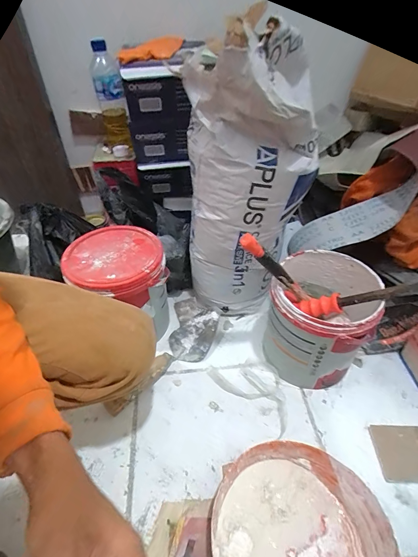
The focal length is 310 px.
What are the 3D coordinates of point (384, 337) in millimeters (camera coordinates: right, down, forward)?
(367, 124, 647)

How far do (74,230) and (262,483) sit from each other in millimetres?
615

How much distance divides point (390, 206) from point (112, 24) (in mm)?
677

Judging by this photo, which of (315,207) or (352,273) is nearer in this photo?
(352,273)

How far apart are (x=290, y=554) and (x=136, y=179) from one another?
778 millimetres

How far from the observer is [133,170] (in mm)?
780

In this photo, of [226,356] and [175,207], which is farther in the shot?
[175,207]

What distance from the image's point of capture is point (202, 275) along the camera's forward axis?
2.198 ft

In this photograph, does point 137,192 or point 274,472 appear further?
point 137,192

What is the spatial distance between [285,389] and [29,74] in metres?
0.855

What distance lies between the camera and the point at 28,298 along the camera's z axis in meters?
0.372

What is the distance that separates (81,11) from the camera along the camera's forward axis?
2.182 ft

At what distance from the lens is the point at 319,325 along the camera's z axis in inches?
17.88

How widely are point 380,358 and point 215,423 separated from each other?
1.183ft

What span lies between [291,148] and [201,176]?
0.150 meters

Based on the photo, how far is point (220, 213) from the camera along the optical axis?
525 millimetres

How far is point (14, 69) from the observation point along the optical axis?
0.672 m

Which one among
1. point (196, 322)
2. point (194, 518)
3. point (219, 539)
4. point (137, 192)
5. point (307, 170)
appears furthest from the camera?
point (137, 192)

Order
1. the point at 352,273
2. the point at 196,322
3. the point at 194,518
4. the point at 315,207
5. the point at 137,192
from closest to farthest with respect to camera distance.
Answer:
the point at 194,518 → the point at 352,273 → the point at 196,322 → the point at 137,192 → the point at 315,207

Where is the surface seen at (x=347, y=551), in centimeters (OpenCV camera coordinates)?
(17.9, 35.4, 40.2)

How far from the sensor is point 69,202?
2.864ft

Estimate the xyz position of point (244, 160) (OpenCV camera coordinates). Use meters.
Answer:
(0.054, -0.177, 0.464)

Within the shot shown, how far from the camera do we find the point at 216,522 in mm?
391
